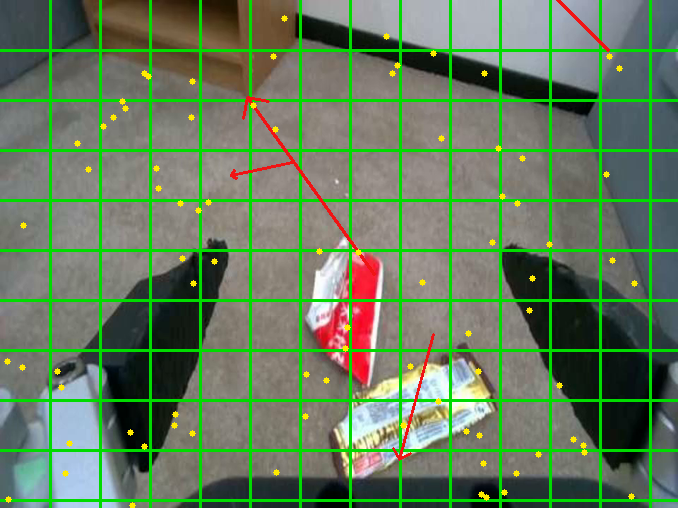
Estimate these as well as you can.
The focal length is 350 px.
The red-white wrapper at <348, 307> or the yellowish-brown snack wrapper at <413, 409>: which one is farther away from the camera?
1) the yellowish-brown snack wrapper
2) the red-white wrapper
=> 2
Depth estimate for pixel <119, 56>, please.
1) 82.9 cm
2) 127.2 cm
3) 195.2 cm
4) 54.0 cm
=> 1
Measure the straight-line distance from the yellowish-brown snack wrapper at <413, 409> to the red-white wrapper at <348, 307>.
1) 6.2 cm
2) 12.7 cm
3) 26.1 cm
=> 2
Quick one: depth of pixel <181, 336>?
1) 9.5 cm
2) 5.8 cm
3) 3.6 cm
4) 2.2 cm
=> 1
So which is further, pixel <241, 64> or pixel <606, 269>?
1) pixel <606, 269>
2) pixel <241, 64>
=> 2
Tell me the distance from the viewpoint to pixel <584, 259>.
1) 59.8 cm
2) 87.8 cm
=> 1
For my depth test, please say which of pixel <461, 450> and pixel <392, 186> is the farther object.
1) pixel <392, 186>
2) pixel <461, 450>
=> 1
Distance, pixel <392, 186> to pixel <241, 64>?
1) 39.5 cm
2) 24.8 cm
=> 1
